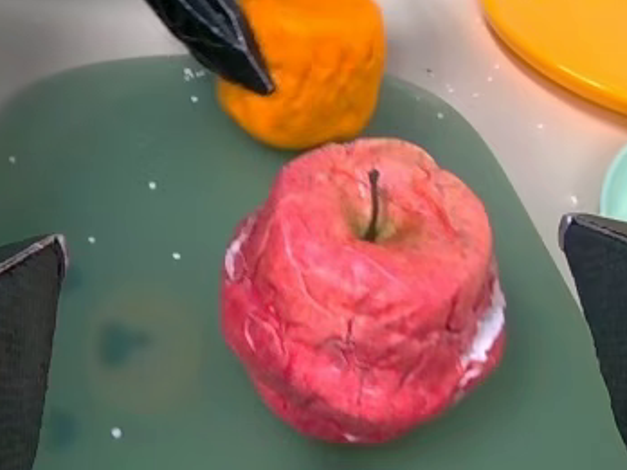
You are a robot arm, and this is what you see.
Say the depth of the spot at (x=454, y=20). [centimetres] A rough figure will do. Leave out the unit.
40
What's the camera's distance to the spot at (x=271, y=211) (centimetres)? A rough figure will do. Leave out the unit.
18
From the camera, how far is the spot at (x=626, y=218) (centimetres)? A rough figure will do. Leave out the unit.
29
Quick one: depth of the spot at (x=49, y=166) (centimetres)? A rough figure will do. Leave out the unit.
26
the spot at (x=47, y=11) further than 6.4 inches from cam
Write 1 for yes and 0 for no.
1
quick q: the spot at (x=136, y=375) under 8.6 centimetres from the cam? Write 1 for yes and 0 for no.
0
